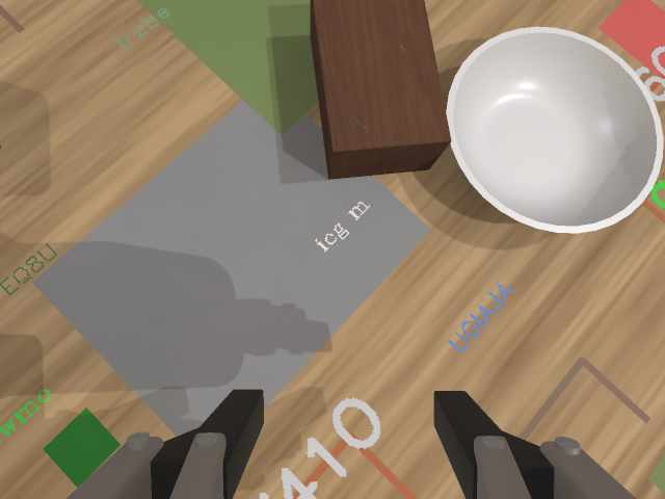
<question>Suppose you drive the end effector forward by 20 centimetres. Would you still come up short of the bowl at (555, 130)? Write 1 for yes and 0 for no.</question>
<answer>0</answer>
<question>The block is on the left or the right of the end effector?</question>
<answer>right</answer>
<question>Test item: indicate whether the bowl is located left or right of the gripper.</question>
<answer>right</answer>
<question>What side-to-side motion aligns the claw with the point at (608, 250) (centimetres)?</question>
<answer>12.3 right</answer>
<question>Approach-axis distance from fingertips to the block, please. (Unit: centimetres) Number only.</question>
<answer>5.1</answer>
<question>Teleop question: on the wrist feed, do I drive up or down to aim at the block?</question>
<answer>up</answer>
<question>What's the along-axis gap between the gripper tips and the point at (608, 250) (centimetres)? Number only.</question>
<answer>7.6</answer>
